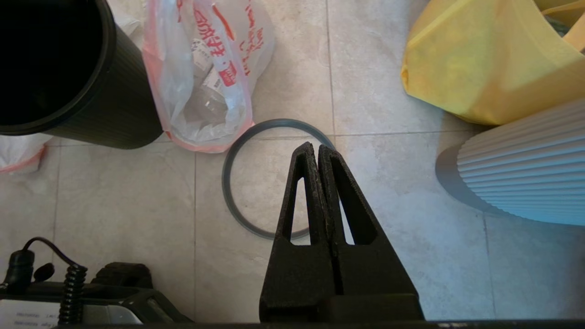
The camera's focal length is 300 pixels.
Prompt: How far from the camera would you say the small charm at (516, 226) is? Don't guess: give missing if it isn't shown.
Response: missing

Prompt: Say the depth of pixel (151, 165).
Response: approximately 0.644 metres

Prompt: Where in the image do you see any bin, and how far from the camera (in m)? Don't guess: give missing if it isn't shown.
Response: (63, 77), 0.572 metres

